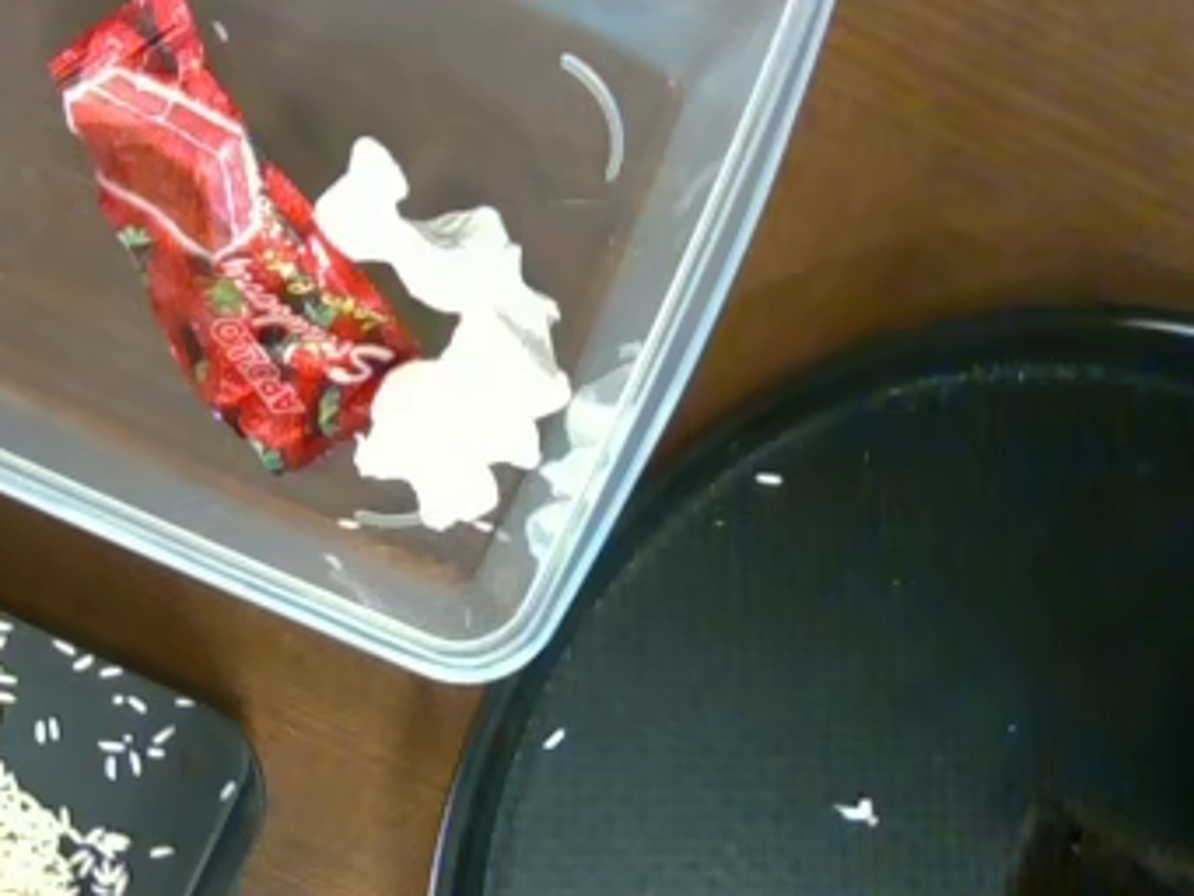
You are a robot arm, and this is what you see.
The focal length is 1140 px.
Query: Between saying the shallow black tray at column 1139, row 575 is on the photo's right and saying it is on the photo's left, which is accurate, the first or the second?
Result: the first
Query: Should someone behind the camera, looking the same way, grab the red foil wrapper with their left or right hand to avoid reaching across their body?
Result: left
